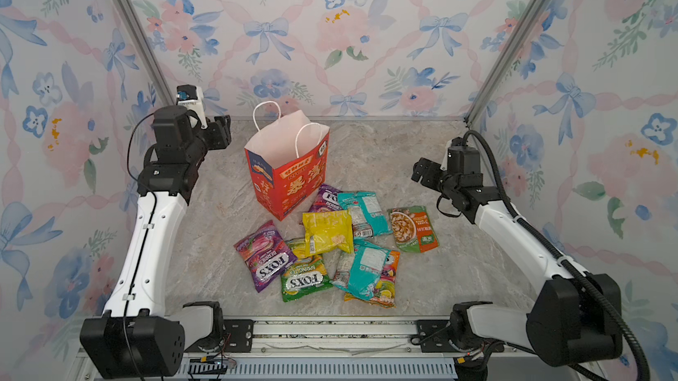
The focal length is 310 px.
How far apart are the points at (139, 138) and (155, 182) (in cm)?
59.9
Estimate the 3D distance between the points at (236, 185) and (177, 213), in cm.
55.5
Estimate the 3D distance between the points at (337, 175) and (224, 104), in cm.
53.5
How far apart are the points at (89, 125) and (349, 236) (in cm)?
73.6
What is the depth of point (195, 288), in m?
0.829
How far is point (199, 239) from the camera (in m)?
0.917
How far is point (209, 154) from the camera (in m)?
1.120
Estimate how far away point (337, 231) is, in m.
0.880
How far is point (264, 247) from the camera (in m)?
0.859
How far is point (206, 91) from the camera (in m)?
1.171
